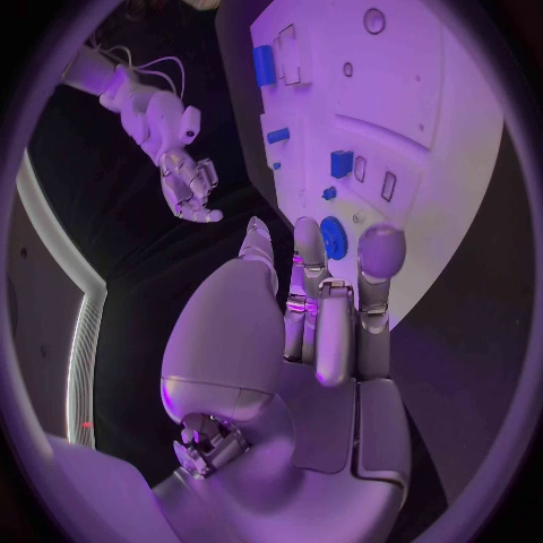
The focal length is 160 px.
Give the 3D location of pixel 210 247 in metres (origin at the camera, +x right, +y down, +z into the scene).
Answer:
(-0.390, -0.123, 0.891)

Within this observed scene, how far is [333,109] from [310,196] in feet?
0.460

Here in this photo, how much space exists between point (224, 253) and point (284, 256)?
34.1cm

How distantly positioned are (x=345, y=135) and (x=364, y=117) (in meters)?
0.035

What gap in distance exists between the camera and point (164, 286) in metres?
0.805

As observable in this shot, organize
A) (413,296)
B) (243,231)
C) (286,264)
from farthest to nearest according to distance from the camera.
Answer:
(243,231) > (286,264) > (413,296)

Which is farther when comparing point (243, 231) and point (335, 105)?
point (243, 231)

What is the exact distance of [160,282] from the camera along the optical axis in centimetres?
83.4

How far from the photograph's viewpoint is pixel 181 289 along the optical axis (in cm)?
76.8

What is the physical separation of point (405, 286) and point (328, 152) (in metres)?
0.167

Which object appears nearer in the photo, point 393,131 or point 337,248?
point 393,131

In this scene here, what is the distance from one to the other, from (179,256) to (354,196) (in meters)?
1.054

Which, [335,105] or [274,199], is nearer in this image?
[335,105]

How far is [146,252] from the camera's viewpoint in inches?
39.56

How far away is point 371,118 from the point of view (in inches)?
3.78

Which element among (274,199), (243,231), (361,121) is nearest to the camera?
(361,121)

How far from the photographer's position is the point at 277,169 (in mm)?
300

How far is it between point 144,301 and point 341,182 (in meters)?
1.135

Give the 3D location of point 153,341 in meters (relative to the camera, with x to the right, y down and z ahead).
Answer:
(-0.633, 0.287, 0.626)

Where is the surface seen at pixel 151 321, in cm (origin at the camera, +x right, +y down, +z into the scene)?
(-70.0, 22.4, 69.0)

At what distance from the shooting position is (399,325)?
0.177 metres

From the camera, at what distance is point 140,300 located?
2.596 feet

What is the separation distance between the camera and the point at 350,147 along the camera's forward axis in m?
0.138
